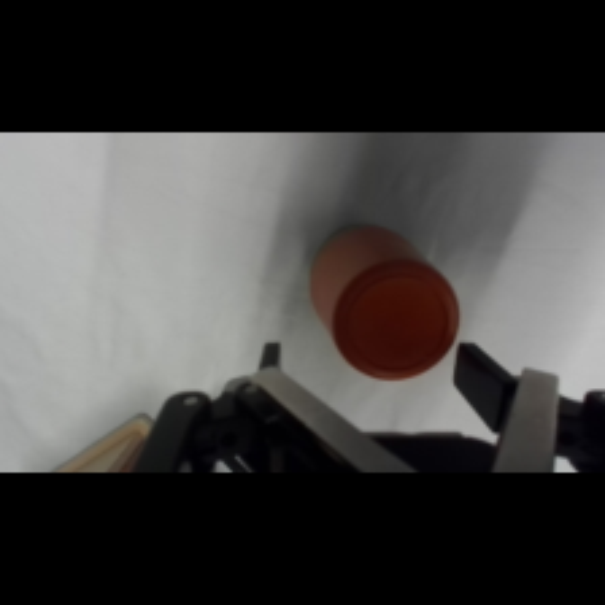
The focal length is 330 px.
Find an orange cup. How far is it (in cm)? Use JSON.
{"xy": [390, 314], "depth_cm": 16.3}
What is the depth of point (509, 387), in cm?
11.0
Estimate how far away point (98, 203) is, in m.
0.231
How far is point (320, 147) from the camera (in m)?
0.217
